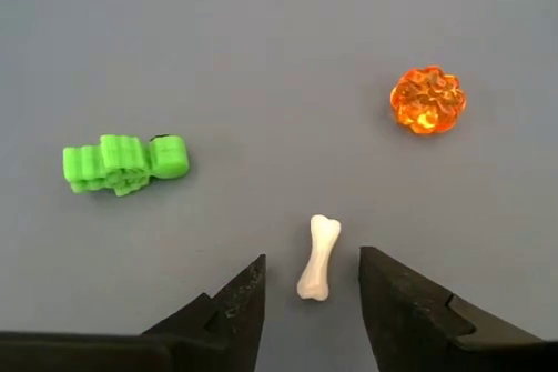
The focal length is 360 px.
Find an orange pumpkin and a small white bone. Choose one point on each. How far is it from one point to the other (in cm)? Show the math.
Orange pumpkin: at (427, 99), depth ≈ 11.6 cm
Small white bone: at (318, 258), depth ≈ 10.3 cm
Gap in the image plane ≈ 6.2 cm
Depth gap = 11.6 - 10.3 = 1.3 cm
Total distance = sqrt(gap in the image plane^2 + depth gap^2) = sqrt(6.2^2 + 1.3^2) = 6.3 cm
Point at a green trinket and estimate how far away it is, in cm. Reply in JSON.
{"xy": [122, 164], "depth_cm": 9.9}
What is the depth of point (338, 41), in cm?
13.0
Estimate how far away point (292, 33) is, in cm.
13.0
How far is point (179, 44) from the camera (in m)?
0.127
